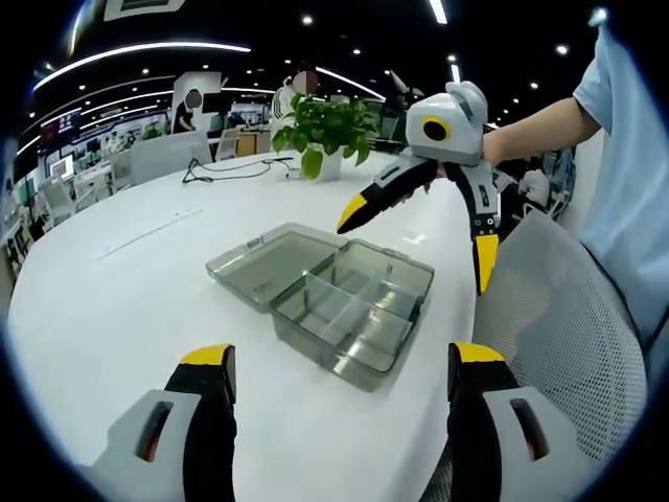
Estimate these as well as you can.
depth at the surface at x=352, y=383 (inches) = 6.7
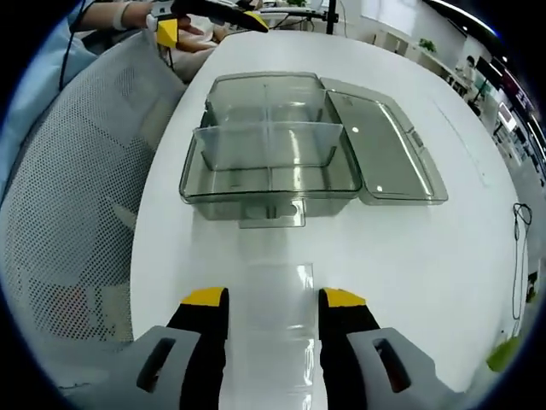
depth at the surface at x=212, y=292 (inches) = 3.6
